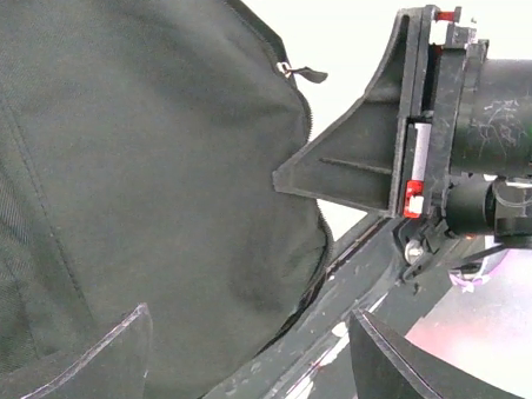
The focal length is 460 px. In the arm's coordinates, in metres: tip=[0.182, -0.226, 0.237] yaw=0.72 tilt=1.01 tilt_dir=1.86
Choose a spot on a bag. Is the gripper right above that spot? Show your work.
Bag: at (92, 126)
Going straight down, the gripper lands at: (118, 294)
Error right in the picture ≈ -0.016 m
Error up in the picture ≈ 0.097 m
Picture right, in the arm's axes = (cos(yaw), sin(yaw)) = (cos(0.72), sin(0.72)) = (0.752, 0.659)
Picture up, in the arm's axes = (-sin(yaw), cos(yaw)) = (-0.659, 0.752)
Move = error right × picture right + error up × picture up = -0.016 × (0.752, 0.659) + 0.097 × (-0.659, 0.752) = (-0.076, 0.062) m
New position = tip + move = (0.182, -0.226) + (-0.076, 0.062) = (0.106, -0.164) m
Distance to move = √((-0.076)² + 0.062²) = 0.098 m
Lined up (within 0.02 m)? 0.098 ≥ 0.02, so no
